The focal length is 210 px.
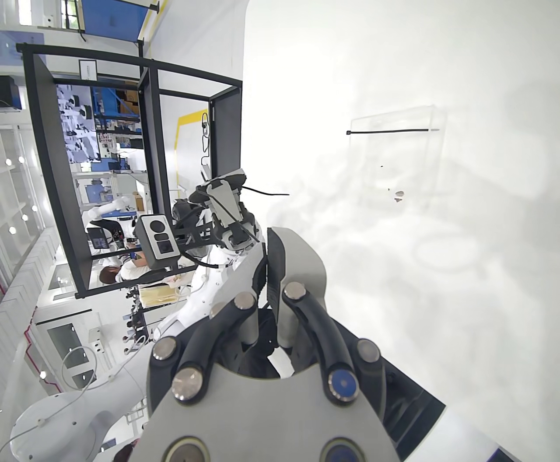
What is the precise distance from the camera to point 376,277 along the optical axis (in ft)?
1.019

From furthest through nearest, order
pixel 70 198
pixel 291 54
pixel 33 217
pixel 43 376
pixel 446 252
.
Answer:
pixel 33 217 → pixel 43 376 → pixel 70 198 → pixel 291 54 → pixel 446 252

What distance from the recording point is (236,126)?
0.853m

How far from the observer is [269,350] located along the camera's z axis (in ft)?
3.388

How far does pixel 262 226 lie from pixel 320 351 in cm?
48.6

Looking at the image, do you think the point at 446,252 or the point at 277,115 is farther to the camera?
the point at 277,115

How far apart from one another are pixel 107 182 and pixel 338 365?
407.5cm

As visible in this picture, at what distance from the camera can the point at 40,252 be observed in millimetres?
3700

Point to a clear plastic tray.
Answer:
(415, 153)

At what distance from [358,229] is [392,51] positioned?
0.236 metres

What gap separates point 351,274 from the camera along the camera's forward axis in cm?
34.8

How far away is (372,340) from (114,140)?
3.864 meters

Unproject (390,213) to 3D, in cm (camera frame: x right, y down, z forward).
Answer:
(16.3, -2.2, 27.8)

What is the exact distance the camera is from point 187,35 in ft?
6.732

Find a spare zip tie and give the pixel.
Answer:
[389,131]

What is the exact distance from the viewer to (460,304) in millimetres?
227

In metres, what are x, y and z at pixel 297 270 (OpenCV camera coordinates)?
(0.011, 0.017, 0.088)

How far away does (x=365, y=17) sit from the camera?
0.811 ft

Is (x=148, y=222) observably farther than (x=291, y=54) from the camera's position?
No
